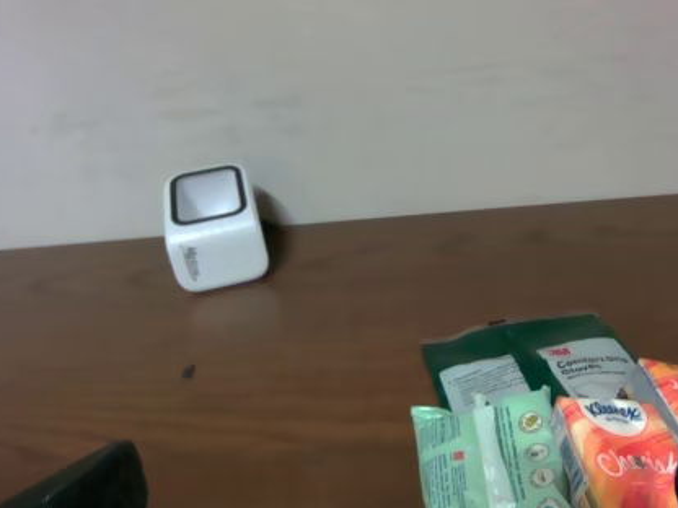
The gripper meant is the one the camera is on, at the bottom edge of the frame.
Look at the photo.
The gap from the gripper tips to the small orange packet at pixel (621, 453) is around 0.184 meters.
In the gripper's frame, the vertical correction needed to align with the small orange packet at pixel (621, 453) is 0.098 meters down.
